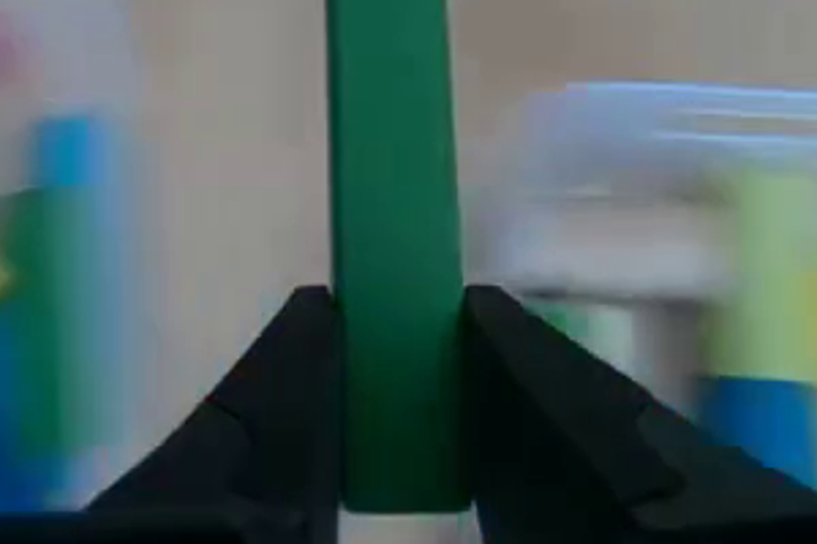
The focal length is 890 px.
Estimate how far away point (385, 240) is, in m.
0.101
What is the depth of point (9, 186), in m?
0.290
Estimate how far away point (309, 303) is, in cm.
10.1
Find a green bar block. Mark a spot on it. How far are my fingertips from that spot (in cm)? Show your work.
Where the fingertips would meet: pixel (396, 354), depth ≈ 10.9 cm
Green bar block: pixel (393, 126), depth ≈ 10.5 cm
Ahead = object depth - fingertip depth = 10.5 - 10.9 = -0.4 cm
Right of the fingertips ≈ -0.1 cm
Down from the fingertips ≈ -2.8 cm
Straight-line distance = sqrt(ahead^2 + right^2 + down^2) = sqrt((-0.4)^2 + (-0.1)^2 + (-2.8)^2) = 2.8 cm
